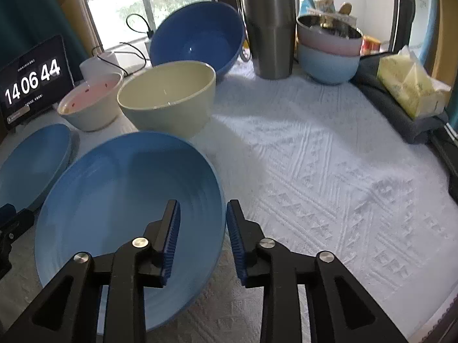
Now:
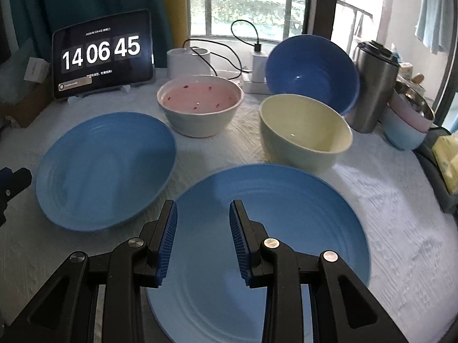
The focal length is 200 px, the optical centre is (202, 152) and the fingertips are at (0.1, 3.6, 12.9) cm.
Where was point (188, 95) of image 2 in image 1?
[89, 97]
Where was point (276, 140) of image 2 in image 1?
[123, 110]
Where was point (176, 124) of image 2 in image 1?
[74, 124]
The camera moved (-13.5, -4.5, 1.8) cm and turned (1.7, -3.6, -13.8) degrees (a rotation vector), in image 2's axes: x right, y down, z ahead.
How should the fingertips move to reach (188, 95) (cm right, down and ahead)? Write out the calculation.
Same point in image 1: (89, 97)
Lens distortion: too large to triangulate
Depth by eye ≈ 31.7 cm
Right of the camera ≈ -2.3 cm
Down from the camera ≈ -9.4 cm
Offset = (right, down, depth) - fingertips = (-2.3, -9.4, 31.7) - (0.1, 3.6, 12.9) = (-2.4, -13.0, 18.8) cm
Would closing now pinch that exact spot? no
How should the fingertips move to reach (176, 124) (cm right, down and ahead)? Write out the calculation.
Same point in image 1: (74, 124)
Lens distortion: too large to triangulate
Depth by eye ≈ 25.9 cm
Right of the camera = (x - centre x) × depth / focal length = (176 - 202) × 25.9 / 200 = -3.4 cm
Down from the camera = (y - centre y) × depth / focal length = (124 - 152) × 25.9 / 200 = -3.6 cm
Offset = (right, down, depth) - fingertips = (-3.4, -3.6, 25.9) - (0.1, 3.6, 12.9) = (-3.5, -7.2, 13.0) cm
Would closing now pinch that exact spot? no
